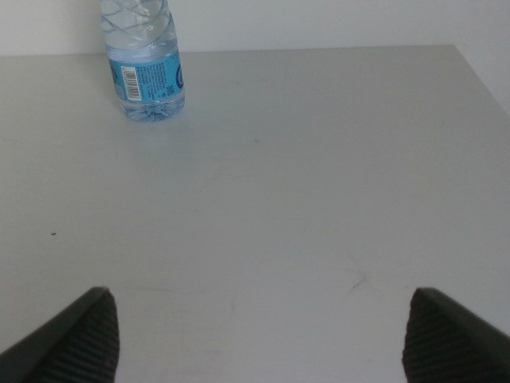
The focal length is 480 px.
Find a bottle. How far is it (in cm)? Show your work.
Pixel: (137, 22)
Edges: (111, 64), (178, 50)
Span in pixels = √((178 − 111)² + (64 − 50)²) = 68 px
True span ≈ 6.1 cm
Distance = focal length × true span / span in pixels = 480 × 6.1 / 68 = 43.1 cm
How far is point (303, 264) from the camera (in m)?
0.313
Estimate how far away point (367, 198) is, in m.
0.363
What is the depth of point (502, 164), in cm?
38.9
